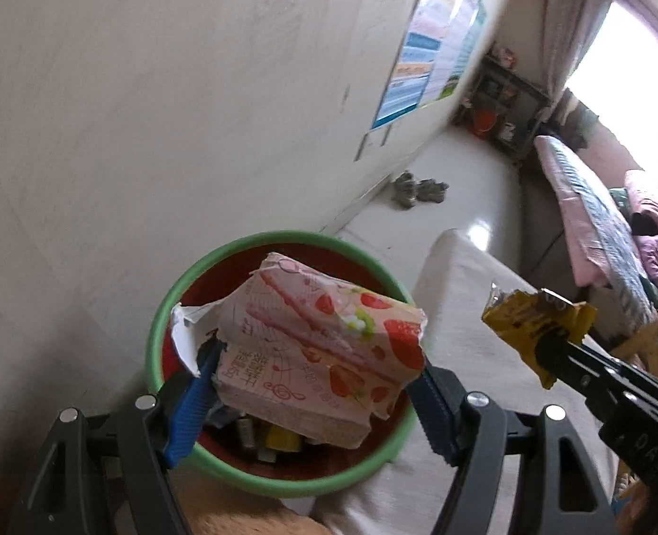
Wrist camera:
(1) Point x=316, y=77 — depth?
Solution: 36.3 centimetres
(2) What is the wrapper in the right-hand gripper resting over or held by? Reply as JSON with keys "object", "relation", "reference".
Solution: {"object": "yellow wrapper", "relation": "held in", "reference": "black gripper"}
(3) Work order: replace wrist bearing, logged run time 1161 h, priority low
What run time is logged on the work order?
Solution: 1161 h
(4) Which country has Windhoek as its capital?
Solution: Namibia
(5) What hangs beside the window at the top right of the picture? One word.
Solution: Curtain
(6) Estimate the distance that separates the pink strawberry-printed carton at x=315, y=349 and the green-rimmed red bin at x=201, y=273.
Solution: 19.0 centimetres
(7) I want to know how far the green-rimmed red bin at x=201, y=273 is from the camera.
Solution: 25.6 centimetres
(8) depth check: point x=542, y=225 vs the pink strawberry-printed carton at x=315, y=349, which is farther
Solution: point x=542, y=225
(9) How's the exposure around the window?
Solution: Overexposed, blown out to white
